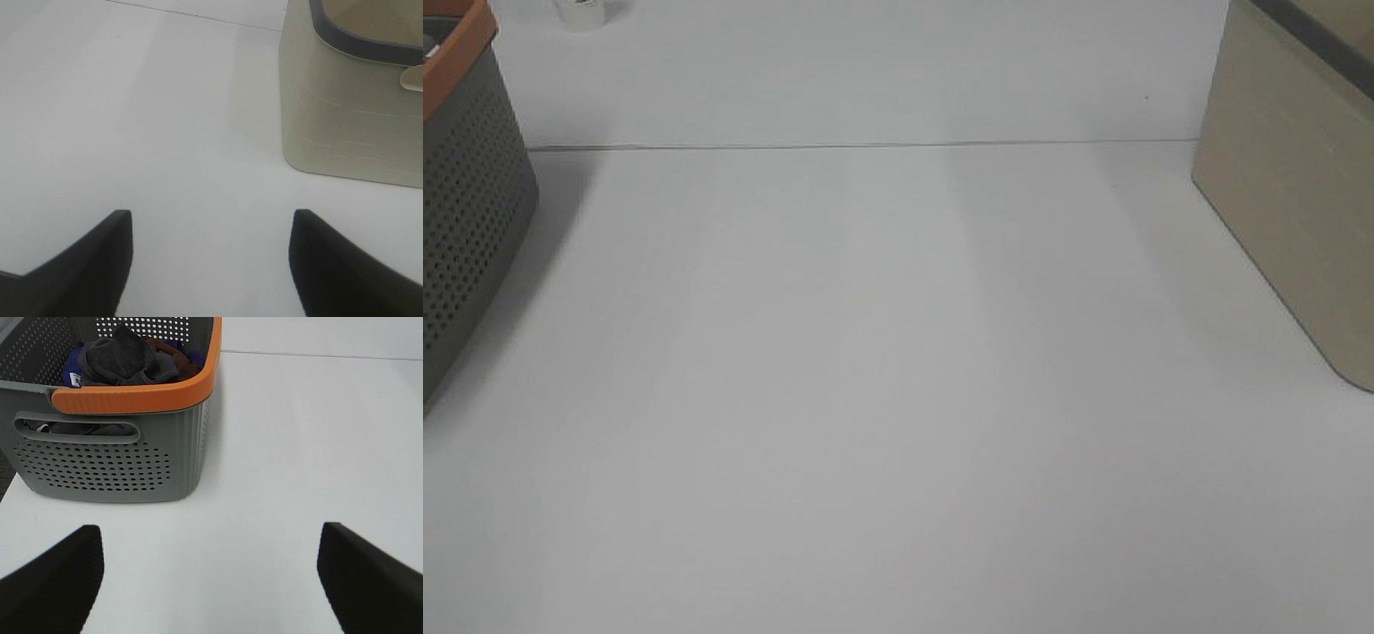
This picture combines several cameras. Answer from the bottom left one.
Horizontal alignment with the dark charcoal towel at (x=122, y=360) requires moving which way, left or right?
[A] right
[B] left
[B] left
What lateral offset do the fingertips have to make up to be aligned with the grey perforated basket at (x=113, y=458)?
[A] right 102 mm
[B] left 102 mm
[B] left 102 mm
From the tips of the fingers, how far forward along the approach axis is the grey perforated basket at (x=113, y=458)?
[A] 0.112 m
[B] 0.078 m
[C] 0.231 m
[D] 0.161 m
[C] 0.231 m
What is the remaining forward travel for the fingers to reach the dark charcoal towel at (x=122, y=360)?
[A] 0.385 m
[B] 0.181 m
[A] 0.385 m
